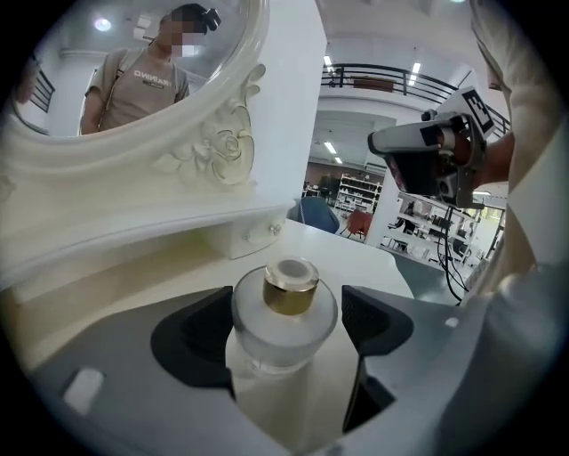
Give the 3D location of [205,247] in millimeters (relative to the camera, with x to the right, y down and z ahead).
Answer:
(-152, 41, 227)

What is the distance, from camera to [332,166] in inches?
170.11

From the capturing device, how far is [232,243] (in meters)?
0.201

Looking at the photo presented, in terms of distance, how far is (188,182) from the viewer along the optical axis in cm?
20.1

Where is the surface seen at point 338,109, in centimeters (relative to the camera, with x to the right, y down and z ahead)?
(97.2, -217.7, 198.1)

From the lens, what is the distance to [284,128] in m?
0.457

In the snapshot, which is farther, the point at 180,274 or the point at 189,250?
the point at 189,250

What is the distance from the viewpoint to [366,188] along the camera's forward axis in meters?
3.904

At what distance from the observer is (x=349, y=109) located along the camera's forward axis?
1.881 meters

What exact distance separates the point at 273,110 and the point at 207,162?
0.313 meters

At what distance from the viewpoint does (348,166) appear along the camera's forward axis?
4.162 meters

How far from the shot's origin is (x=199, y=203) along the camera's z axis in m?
0.176

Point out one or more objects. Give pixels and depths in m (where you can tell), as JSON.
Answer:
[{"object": "cream worktop", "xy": [351, 254], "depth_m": 0.302}, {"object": "gold cap", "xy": [290, 298]}]

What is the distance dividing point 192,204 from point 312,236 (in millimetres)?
293

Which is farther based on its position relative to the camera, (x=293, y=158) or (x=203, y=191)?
(x=293, y=158)

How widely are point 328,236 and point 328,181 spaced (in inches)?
168.35

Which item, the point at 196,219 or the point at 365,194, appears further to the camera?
the point at 365,194

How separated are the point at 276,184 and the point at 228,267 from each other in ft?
1.366
